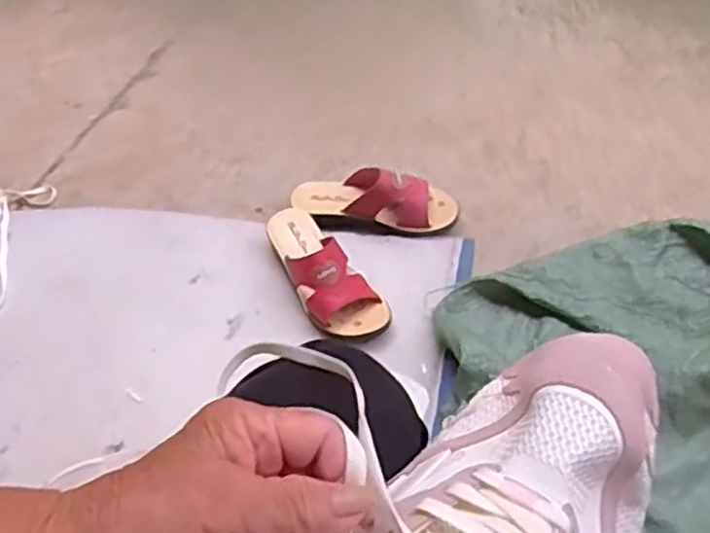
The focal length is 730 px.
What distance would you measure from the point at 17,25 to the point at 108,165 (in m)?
0.466

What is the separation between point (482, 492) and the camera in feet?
1.038

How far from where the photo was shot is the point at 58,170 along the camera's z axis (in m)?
1.146

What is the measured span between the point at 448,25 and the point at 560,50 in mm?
199

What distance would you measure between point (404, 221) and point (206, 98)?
0.450m

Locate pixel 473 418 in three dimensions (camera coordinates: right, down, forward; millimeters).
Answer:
(61, 78, 376)

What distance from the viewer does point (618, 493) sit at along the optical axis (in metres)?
0.334

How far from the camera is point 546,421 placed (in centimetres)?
33.2

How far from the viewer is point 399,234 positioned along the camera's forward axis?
3.287ft

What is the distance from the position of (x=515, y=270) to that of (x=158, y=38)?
826 millimetres

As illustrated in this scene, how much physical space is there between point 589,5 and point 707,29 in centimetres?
19.8

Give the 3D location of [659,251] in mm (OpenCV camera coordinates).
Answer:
(385, -19, 925)

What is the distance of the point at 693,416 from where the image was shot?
2.584ft

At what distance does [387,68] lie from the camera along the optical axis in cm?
120.8

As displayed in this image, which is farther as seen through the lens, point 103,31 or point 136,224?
point 103,31

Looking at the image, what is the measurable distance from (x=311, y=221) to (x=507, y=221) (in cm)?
27.4

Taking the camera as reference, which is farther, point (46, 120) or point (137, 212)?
point (46, 120)

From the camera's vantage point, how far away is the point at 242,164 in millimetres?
1110

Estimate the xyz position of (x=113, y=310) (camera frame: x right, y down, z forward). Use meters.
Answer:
(-0.321, 0.059, 0.972)

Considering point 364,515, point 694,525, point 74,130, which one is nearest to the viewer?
point 364,515

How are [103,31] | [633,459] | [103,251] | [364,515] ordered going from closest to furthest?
[364,515] < [633,459] < [103,251] < [103,31]

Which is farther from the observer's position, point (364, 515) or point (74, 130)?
point (74, 130)

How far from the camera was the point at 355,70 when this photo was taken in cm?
123.0
